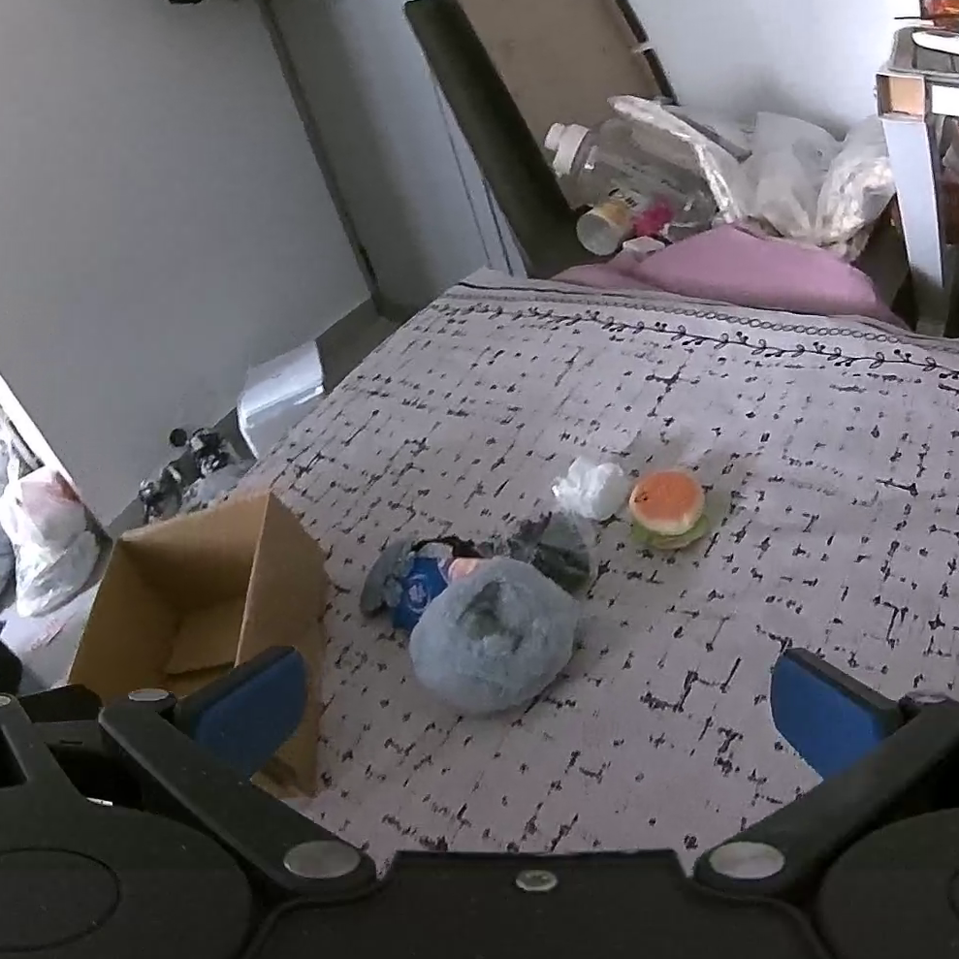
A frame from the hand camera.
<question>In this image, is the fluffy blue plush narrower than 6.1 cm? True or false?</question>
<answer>false</answer>
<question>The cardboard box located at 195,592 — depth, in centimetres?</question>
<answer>54.2</answer>
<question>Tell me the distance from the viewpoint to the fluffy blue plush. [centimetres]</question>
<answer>38.6</answer>
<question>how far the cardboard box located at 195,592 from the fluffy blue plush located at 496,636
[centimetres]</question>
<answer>30.2</answer>
